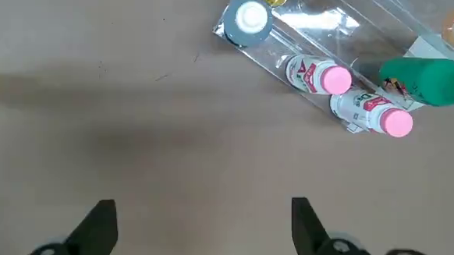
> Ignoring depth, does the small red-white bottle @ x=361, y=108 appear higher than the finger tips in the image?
yes
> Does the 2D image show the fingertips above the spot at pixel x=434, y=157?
no
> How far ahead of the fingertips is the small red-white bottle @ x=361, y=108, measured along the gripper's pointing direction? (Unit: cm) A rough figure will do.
33
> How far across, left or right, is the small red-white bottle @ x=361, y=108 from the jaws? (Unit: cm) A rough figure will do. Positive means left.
-23
